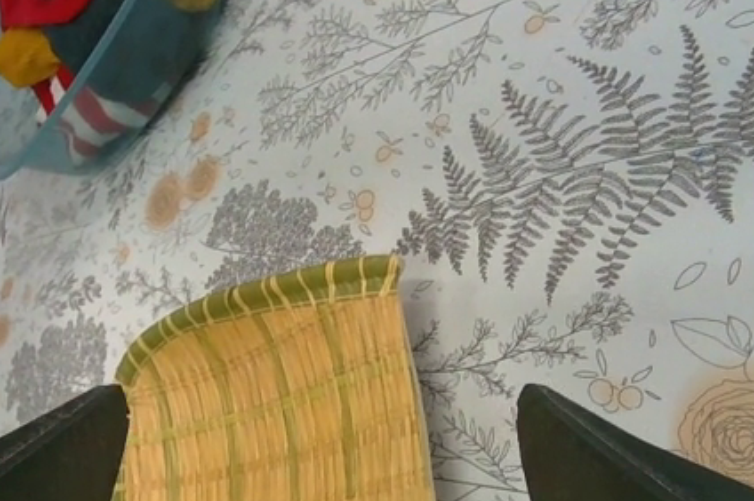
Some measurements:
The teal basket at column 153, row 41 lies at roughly 43 cm from the camera.
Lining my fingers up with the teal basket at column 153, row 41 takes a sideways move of 11 cm left.
